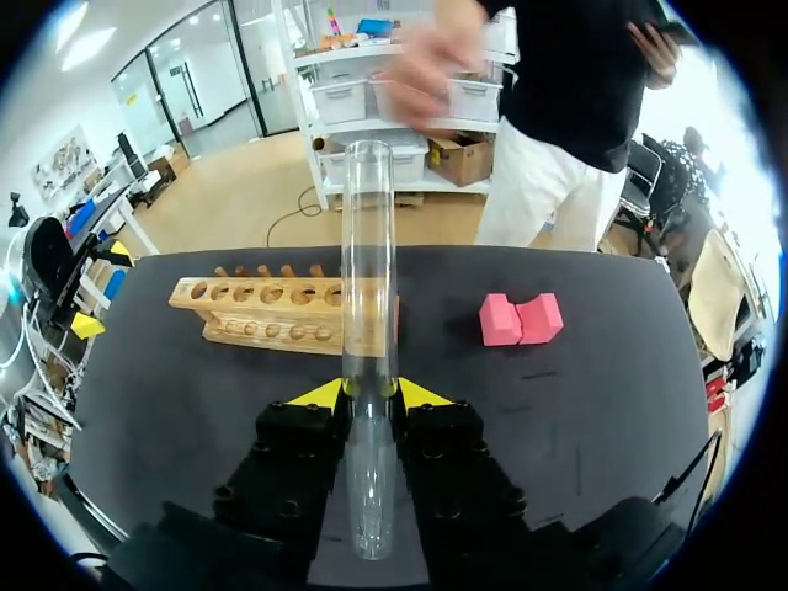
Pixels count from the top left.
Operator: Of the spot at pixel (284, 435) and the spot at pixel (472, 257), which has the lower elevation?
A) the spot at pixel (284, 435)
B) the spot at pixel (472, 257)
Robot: B
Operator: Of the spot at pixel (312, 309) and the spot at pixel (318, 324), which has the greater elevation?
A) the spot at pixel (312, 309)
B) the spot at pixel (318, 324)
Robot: A
